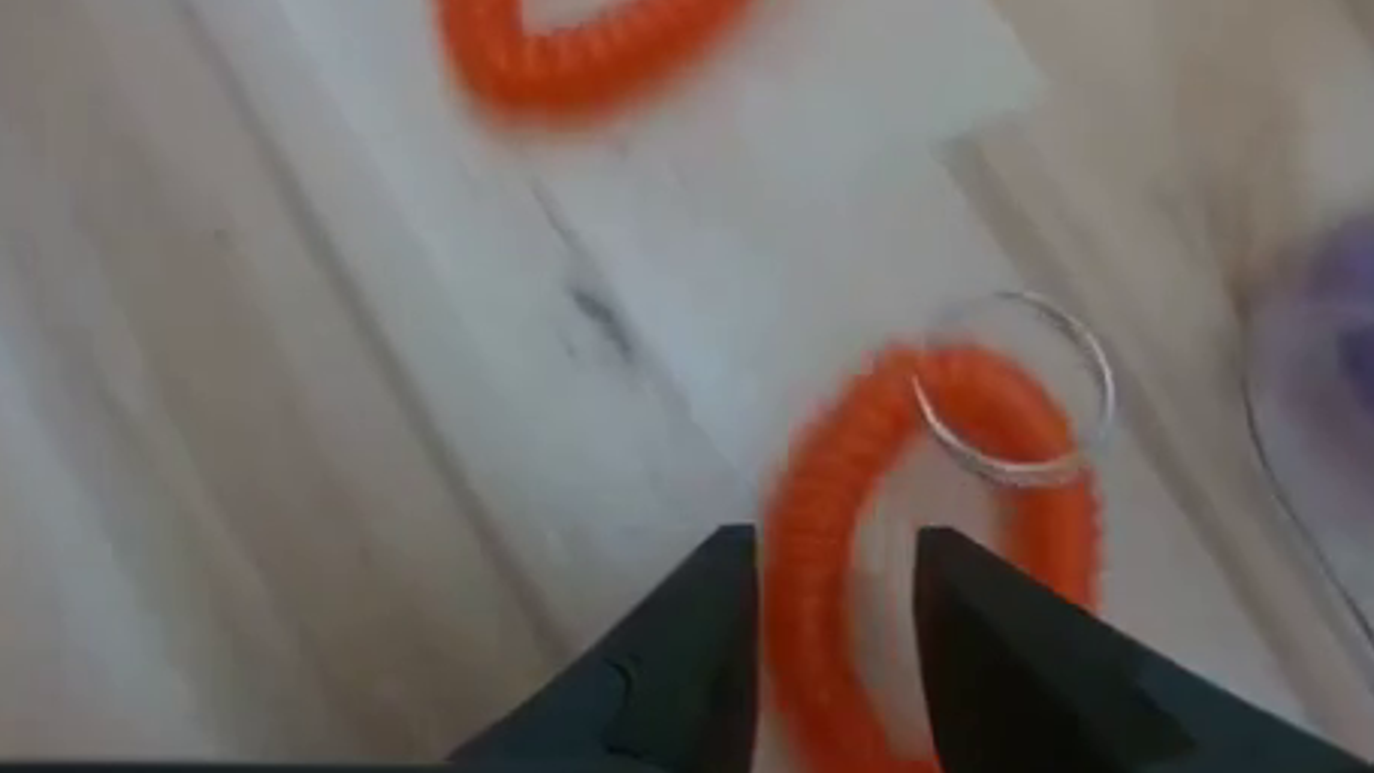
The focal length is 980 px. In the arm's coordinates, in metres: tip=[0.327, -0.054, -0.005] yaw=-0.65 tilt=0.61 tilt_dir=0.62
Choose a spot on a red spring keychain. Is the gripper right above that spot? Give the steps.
Red spring keychain: pixel (813, 569)
Spot straight below the gripper: (839, 561)
Offset right in the image ≈ -0.003 m
Offset up in the image ≈ -0.001 m
Image right, in the arm's axes = (cos(yaw), sin(yaw)) = (cos(-0.65), sin(-0.65)) = (0.796, -0.605)
Image up, in the arm's axes = (-sin(yaw), cos(yaw)) = (0.605, 0.796)
Move = offset right * image right + offset up * image up = -0.003 * (0.796, -0.605) + (-0.001) * (0.605, 0.796) = (-0.003, 0.001) m
Target = tip + move = (0.327, -0.054) + (-0.003, 0.001) = (0.324, -0.053) m
Length of the move = sqrt((-0.003)^2 + 0.001^2) = 0.003 m
Lined up (within 0.02 m)? 0.003 < 0.02, so yes
